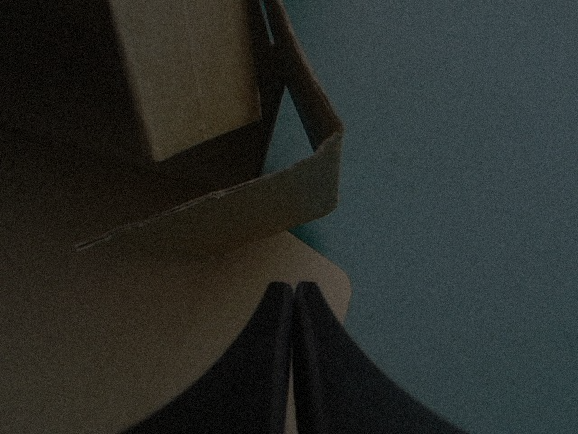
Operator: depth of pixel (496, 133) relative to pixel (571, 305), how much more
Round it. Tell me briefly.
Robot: Just about 0.08 metres.
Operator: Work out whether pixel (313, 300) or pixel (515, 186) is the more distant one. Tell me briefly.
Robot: Pixel (515, 186), by depth.
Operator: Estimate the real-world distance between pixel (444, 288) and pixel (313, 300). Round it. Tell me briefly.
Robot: About 0.26 metres, straight-line.
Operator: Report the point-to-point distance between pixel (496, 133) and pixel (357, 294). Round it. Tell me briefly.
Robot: Around 0.21 metres.
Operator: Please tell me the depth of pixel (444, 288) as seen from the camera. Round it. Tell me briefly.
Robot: Estimated at 0.34 metres.
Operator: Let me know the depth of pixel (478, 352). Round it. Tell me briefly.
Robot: Depth: 0.32 metres.
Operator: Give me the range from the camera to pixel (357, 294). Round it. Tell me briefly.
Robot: 0.33 metres, roughly.
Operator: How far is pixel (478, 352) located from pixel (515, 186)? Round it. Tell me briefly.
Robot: My estimate is 0.15 metres.
